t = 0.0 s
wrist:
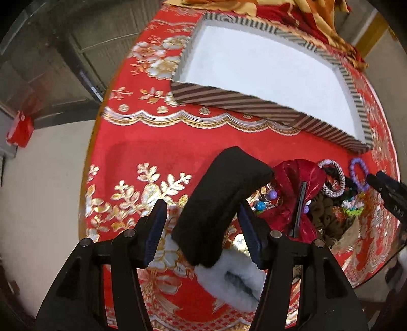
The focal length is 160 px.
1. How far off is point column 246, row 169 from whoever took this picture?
12.9 centimetres
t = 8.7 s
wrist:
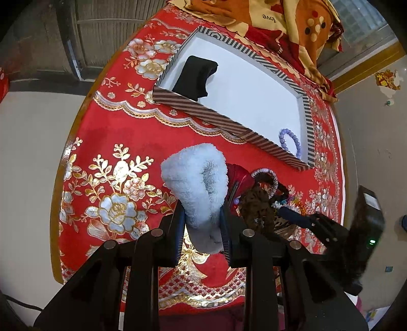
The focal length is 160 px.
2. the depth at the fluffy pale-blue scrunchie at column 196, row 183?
9.6 centimetres
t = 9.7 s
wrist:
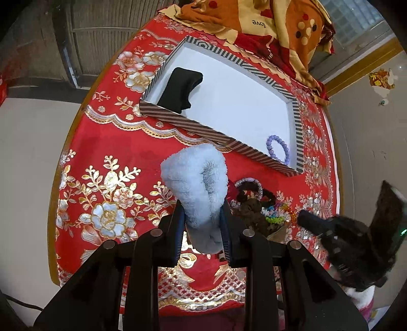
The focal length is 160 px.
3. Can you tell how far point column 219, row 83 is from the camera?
29.8 centimetres
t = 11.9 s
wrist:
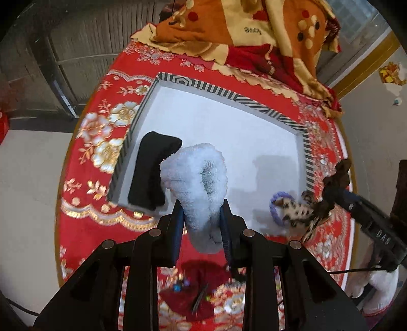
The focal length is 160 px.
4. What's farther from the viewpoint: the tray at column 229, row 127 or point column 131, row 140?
the tray at column 229, row 127
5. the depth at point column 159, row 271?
18.1 centimetres
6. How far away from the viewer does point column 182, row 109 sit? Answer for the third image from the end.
21.8 centimetres
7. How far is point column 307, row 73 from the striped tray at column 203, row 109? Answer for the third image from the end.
54.3 centimetres
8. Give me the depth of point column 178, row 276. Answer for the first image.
13.3 centimetres
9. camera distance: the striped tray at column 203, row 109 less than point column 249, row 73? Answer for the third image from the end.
yes
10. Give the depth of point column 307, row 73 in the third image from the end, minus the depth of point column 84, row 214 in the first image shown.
29.1 centimetres
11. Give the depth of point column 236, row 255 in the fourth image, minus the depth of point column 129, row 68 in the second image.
-13.8 centimetres
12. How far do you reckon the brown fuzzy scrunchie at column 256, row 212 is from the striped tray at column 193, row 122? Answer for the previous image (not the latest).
17.5 centimetres
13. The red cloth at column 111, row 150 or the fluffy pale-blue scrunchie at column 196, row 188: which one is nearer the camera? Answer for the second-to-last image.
the fluffy pale-blue scrunchie
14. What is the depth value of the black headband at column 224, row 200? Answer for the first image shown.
11.7 centimetres
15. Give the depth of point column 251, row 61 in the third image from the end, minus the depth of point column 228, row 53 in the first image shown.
10.4 centimetres
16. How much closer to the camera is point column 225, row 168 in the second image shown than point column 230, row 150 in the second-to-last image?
15.3 centimetres
